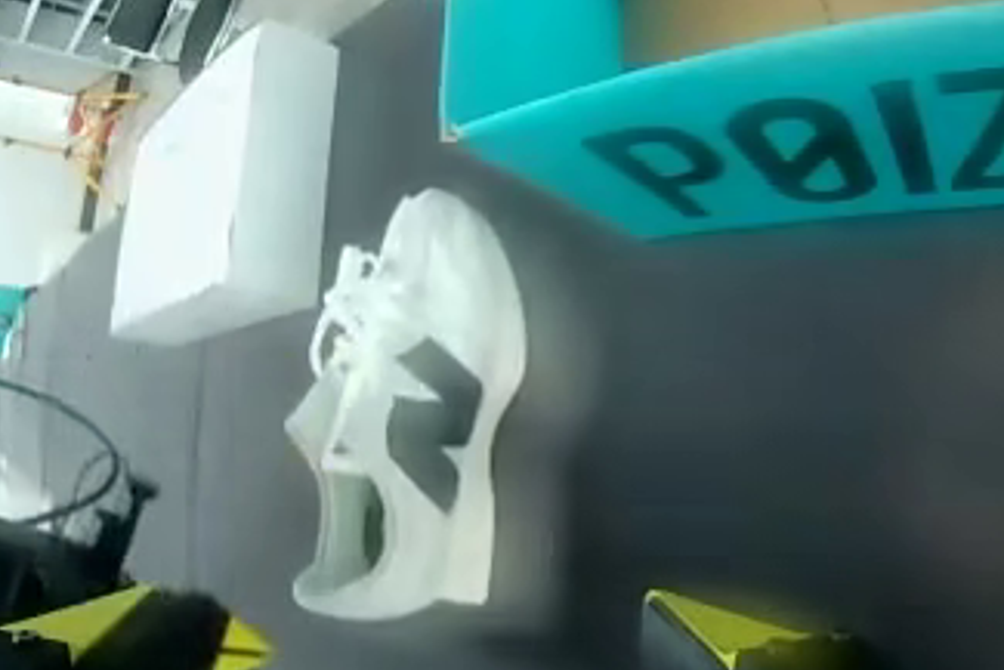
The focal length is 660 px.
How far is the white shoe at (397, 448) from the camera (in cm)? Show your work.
True size ≈ 27.9 cm
Edge pixels: (370, 618), (439, 191)
Size in the image = √((439 - 370)² + (618 - 191)²) = 433 px
Depth = focal length · true size / size in the image = 660 · 27.9 / 433 = 42.5 cm
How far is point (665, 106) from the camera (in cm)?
20.2
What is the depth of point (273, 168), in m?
0.585
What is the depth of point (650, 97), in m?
0.199
